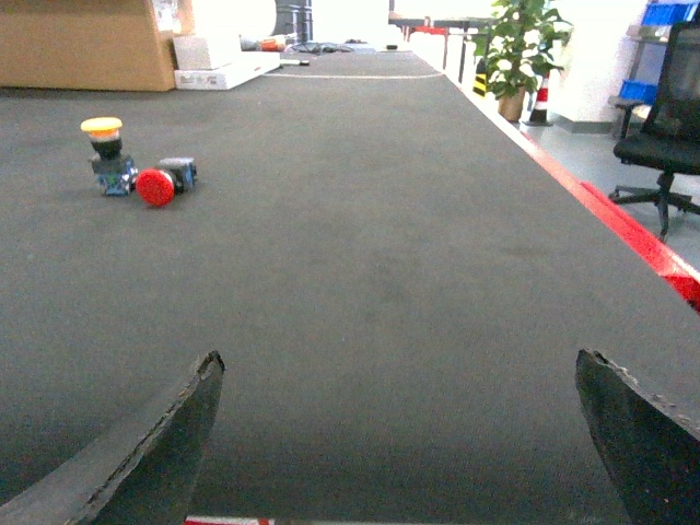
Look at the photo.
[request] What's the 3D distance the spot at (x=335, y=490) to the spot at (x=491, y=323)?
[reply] 15.4cm
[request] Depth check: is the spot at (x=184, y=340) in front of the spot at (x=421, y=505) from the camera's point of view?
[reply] no
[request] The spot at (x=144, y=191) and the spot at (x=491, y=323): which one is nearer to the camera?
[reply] the spot at (x=491, y=323)
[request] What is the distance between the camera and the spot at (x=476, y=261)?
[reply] 37.7cm
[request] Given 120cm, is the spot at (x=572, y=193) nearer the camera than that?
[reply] yes
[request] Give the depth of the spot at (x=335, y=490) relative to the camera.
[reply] 21.4cm
